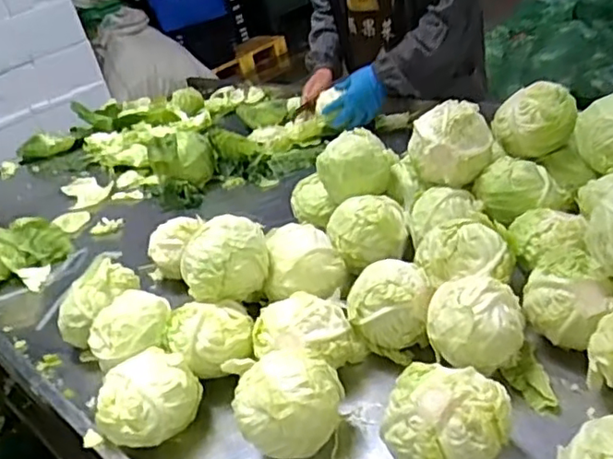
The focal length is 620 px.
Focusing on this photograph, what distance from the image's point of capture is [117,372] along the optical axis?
2.546 ft

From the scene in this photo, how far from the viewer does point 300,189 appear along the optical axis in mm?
1098

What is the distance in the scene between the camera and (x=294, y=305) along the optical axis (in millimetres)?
774

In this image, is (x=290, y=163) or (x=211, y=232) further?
(x=290, y=163)

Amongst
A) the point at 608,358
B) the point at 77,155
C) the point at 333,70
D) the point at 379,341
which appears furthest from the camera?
the point at 77,155

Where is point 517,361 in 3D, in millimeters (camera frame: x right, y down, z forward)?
(255, 160, 745)

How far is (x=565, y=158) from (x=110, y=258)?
714 millimetres

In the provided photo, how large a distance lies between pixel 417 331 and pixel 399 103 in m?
0.833

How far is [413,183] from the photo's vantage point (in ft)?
3.294

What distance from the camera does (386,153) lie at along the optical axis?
3.236 feet

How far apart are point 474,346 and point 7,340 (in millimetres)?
762

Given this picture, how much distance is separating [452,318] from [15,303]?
861 mm

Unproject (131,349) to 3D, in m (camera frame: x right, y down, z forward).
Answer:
(-0.239, 0.164, 0.840)

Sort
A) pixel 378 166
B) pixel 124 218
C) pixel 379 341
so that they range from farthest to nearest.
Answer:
pixel 124 218, pixel 378 166, pixel 379 341

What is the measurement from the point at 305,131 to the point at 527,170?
2.211ft

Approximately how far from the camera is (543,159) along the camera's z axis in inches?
38.29

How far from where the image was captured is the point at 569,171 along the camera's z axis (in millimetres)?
931

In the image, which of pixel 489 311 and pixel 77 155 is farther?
pixel 77 155

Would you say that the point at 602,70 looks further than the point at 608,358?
Yes

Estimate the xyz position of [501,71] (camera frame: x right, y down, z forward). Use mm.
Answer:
(614, -498, 1938)

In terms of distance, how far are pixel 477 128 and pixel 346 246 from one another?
0.263 metres

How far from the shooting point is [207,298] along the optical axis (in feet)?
2.757

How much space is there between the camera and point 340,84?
141.3 centimetres
